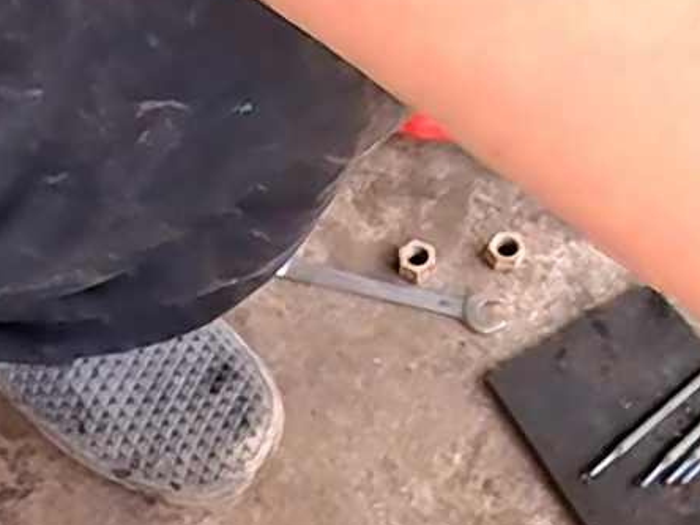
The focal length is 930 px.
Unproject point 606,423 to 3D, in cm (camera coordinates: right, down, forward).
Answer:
(14.2, 8.9, 51.4)

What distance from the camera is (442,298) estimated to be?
1.843 feet

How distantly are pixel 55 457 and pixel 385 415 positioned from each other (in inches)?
7.38

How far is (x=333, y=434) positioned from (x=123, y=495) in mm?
120

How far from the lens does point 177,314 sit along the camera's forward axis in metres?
0.34

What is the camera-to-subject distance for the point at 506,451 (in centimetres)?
51.8

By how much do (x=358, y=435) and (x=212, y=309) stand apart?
0.23 m

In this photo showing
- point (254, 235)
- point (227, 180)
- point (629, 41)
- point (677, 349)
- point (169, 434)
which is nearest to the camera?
point (629, 41)

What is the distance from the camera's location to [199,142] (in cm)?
16.8

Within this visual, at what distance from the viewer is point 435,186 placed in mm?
603

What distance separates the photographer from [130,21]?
0.458 feet

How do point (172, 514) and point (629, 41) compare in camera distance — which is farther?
point (172, 514)

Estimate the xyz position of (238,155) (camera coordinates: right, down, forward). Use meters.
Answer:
(-0.020, -0.019, 0.169)

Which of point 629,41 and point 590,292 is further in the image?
point 590,292

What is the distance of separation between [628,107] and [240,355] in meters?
0.45

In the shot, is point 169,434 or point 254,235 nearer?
point 254,235

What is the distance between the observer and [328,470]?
518 millimetres

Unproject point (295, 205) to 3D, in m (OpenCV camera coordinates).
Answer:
(-0.013, -0.013, 0.216)

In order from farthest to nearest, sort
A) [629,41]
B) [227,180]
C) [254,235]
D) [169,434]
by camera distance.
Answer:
[169,434]
[254,235]
[227,180]
[629,41]

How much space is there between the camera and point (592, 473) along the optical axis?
50.0 cm

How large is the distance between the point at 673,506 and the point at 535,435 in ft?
0.26

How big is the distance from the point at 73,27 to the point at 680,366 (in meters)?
0.46

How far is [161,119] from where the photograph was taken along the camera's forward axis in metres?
0.15
